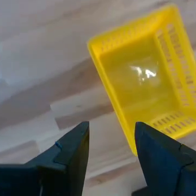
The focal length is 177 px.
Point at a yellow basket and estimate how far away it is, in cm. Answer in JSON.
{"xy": [152, 101], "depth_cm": 27.2}
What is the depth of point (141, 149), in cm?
9.2
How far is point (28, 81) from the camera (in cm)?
25.5
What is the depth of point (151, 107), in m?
0.273
